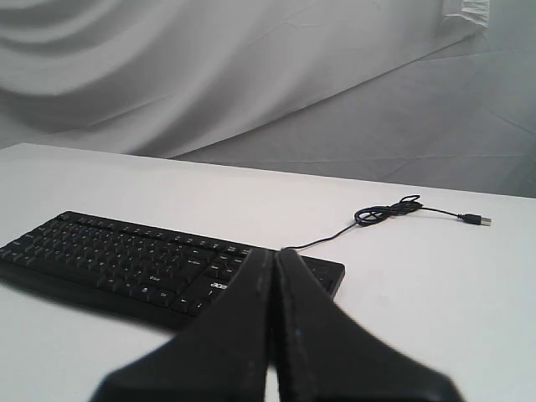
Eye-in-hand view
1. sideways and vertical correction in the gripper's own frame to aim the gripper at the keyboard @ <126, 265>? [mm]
161 mm left; 182 mm down.
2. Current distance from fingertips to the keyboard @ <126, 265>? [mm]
401 mm.
